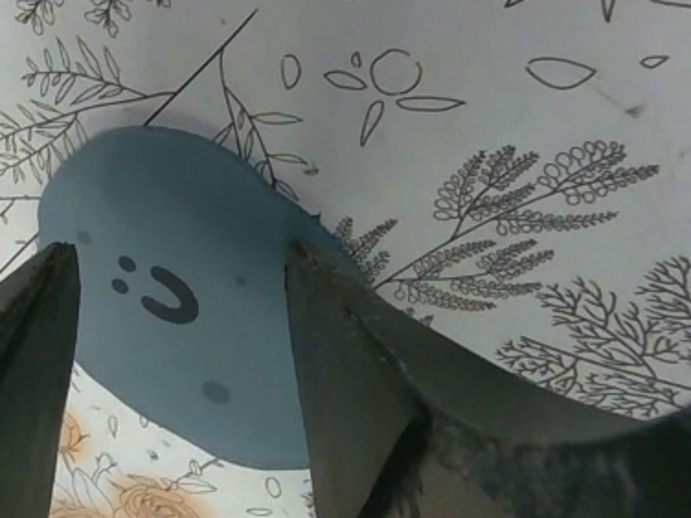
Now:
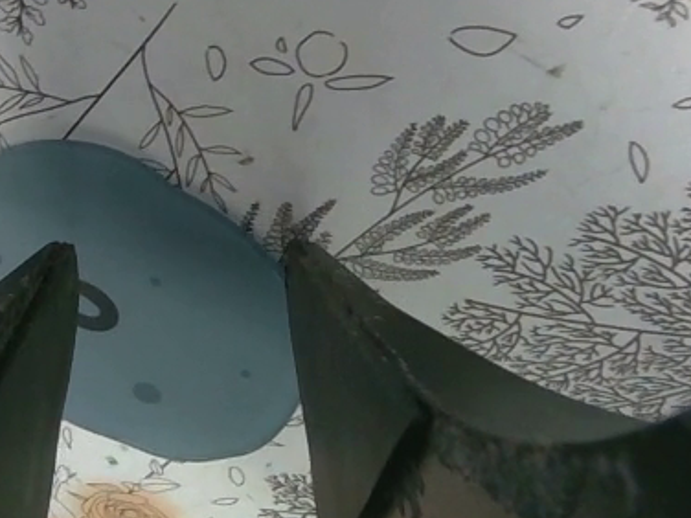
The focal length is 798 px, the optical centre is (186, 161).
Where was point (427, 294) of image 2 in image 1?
[481, 327]
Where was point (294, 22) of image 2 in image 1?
[372, 38]
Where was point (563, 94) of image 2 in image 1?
[641, 136]
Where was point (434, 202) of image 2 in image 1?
[497, 233]
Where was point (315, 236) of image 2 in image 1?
[373, 254]
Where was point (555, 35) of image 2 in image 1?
[638, 75]
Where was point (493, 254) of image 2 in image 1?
[554, 293]
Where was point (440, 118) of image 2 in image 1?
[510, 148]
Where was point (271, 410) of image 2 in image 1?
hidden
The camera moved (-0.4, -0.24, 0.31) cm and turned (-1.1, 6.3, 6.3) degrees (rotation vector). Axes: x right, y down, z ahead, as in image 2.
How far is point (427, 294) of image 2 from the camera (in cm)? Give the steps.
In image 1: (481, 327)
Lens distortion: small
With the camera's turn undone = (481, 327) rotated by (1.1, -6.3, -6.3) degrees = (399, 278)
Disparity in x = 399 - 427 = -28 px
Pixels from centre = 399 - 186 = 213 px
Depth = (focal length * move right - pixels from centre * move ahead) / disparity = (798 * (-0.4) - 213 * 0.31) / (-28) = (-319.2 - 66.03) / (-28) = -385.23 / (-28) = 13.8 cm
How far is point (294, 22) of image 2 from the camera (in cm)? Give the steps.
In image 1: (372, 38)
Lens distortion: small
With the camera's turn undone = (372, 38) rotated by (1.1, -6.3, -6.3) degrees = (267, 10)
Disparity in x = 267 - 294 = -27 px
Pixels from centre = 267 - 186 = 81 px
Depth = (focal length * move right - pixels from centre * move ahead) / disparity = (798 * (-0.4) - 81 * 0.31) / (-27) = (-319.2 - 25.11) / (-27) = -344.31 / (-27) = 12.8 cm
